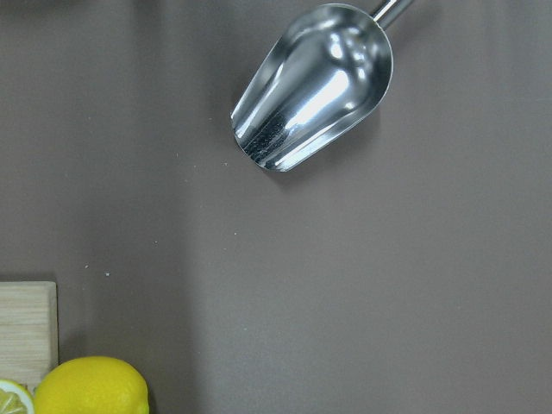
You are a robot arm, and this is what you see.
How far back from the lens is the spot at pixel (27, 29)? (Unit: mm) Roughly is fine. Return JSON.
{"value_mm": 349}
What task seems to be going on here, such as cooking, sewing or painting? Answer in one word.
Cooking
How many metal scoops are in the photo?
There is one metal scoop.
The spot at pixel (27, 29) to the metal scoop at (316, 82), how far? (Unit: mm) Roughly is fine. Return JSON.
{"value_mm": 258}
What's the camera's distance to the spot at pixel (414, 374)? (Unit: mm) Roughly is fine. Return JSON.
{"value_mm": 372}
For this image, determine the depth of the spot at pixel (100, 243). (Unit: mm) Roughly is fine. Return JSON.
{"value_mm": 355}
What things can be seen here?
A shiny metal scoop, a whole lemon, part of a cut lemon and the corner of a light wooden board are on a grey surface.
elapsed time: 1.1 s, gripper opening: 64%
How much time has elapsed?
The elapsed time is 1.1 s.
